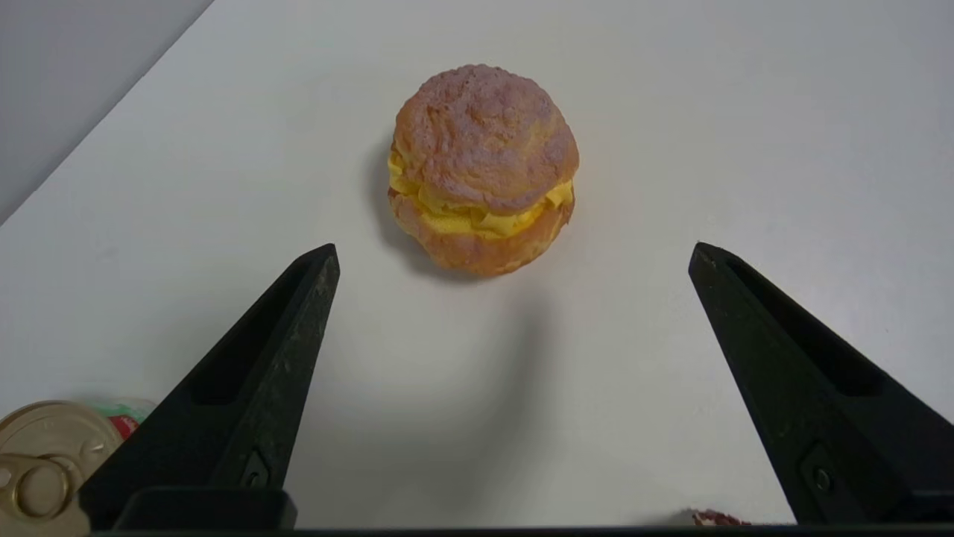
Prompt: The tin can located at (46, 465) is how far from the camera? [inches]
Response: roughly 7.2 in

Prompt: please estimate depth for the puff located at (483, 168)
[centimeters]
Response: roughly 16.2 cm

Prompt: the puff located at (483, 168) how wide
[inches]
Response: roughly 2.8 in

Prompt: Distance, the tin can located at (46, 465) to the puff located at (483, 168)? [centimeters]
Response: roughly 20.2 cm

